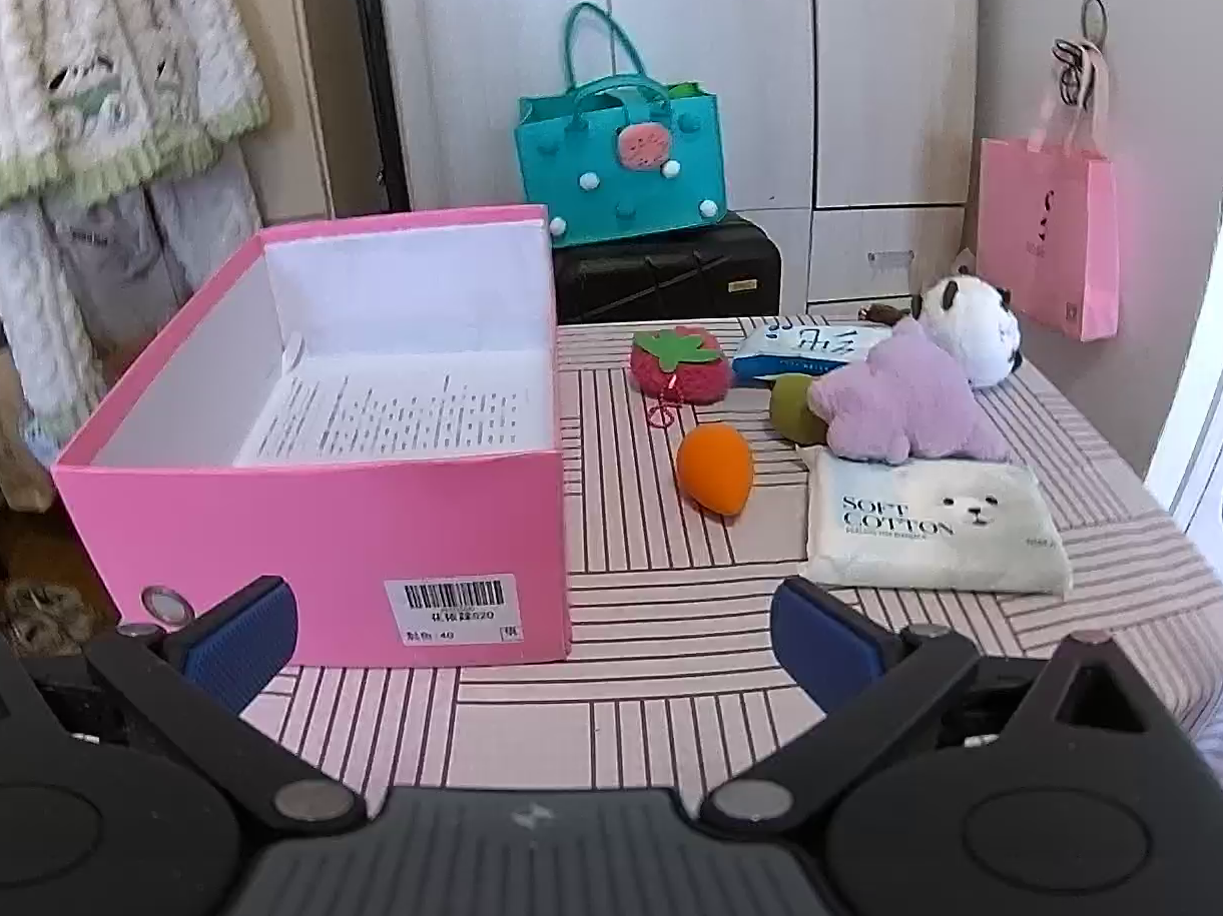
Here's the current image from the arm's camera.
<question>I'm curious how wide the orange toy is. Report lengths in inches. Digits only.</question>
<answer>1.6</answer>
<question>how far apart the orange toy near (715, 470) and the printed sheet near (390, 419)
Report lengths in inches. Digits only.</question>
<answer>8.0</answer>
